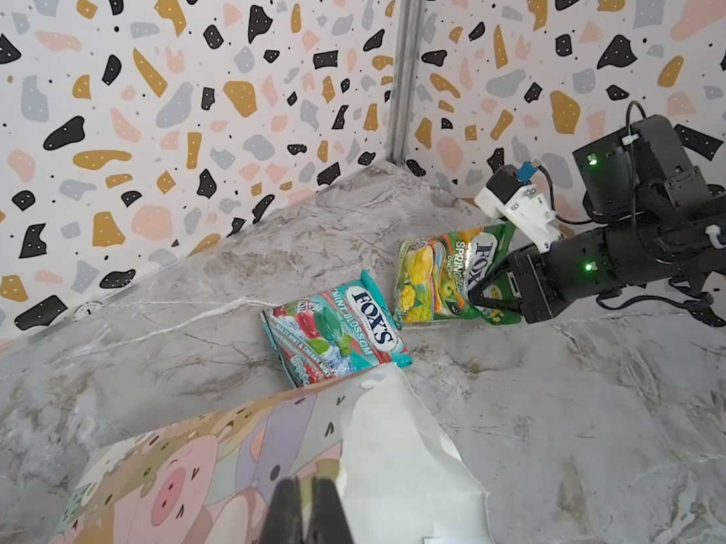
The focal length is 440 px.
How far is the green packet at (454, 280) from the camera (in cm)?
50.7
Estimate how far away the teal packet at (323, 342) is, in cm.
52.2
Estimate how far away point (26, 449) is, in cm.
44.2
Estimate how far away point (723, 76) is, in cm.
50.9
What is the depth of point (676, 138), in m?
0.36
